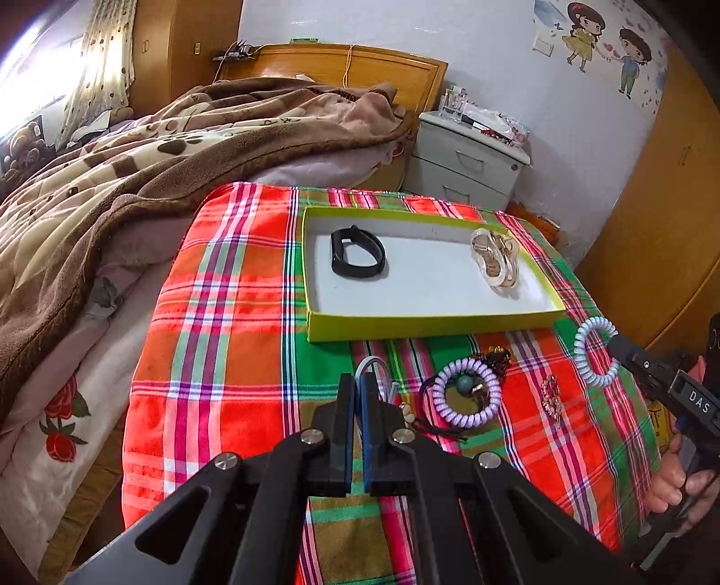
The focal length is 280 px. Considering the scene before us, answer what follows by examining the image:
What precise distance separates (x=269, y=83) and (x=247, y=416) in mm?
1406

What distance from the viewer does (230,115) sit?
709mm

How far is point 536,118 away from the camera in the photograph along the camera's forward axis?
86.0cm

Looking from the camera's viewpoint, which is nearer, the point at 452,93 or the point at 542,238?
the point at 542,238

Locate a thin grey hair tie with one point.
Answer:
(377, 370)

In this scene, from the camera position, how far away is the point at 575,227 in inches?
41.46

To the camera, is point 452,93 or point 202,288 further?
point 452,93

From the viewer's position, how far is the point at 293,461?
0.066 m

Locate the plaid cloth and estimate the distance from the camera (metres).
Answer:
(225,341), 0.195 metres

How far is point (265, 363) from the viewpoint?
0.190m

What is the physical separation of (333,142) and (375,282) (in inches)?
17.81

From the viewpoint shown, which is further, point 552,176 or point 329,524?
point 552,176

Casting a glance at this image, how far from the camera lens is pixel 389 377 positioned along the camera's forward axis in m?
0.201

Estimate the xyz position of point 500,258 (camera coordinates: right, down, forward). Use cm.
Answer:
(16.1, -5.7, 27.6)

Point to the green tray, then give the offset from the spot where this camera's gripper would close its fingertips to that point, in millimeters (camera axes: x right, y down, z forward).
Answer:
(432, 324), offset (61, -23, 83)

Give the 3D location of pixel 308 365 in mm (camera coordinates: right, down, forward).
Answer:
(-35, 41, 197)

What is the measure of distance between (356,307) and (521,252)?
0.801 ft

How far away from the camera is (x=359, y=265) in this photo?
0.274 metres

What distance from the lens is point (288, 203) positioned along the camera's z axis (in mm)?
321

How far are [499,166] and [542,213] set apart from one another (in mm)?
468
